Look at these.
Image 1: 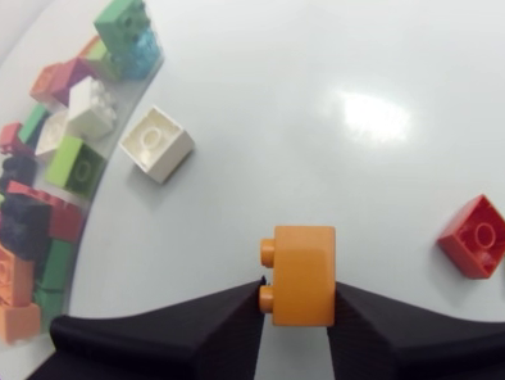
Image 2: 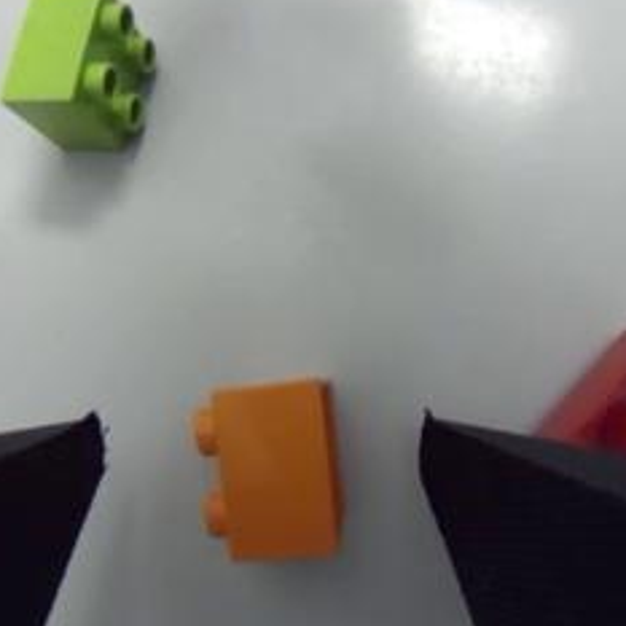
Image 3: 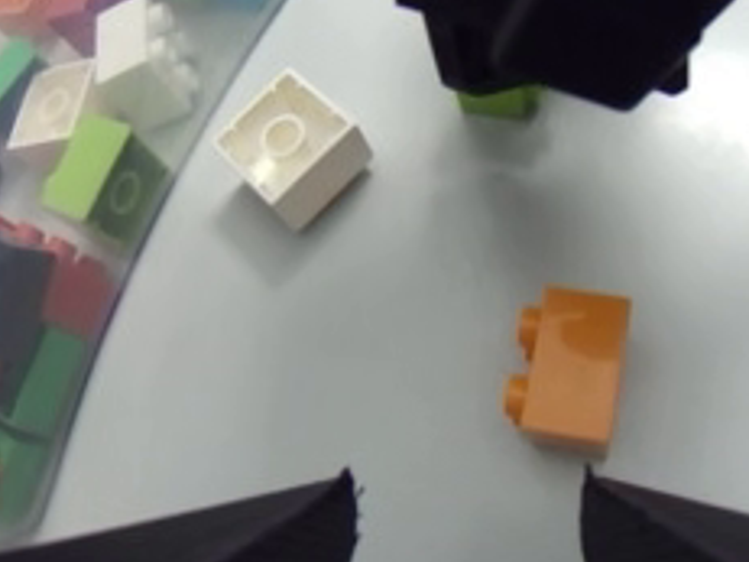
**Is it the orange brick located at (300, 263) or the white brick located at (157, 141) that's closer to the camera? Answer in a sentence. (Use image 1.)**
Between the orange brick located at (300, 263) and the white brick located at (157, 141), the lens is nearest to the orange brick.

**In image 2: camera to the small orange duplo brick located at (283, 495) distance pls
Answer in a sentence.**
The depth of the small orange duplo brick located at (283, 495) is 3.9 in.

